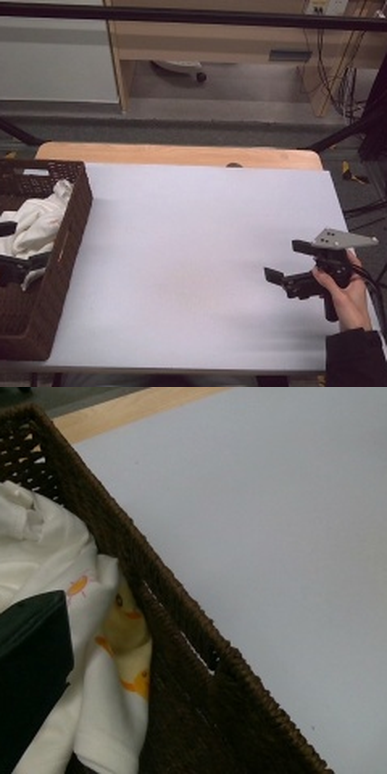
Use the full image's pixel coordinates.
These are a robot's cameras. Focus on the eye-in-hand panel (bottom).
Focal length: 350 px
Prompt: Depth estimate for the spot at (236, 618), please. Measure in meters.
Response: That's 0.298 m.

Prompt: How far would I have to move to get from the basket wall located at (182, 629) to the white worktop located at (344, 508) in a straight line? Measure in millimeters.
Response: Approximately 281 mm.

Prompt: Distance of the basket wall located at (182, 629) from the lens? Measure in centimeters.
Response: Close to 17.6 cm.

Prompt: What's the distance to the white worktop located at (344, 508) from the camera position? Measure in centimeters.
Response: 37.6 cm, roughly.

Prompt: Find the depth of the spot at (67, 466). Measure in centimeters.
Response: Around 24.3 cm.

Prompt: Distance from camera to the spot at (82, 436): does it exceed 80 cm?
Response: no

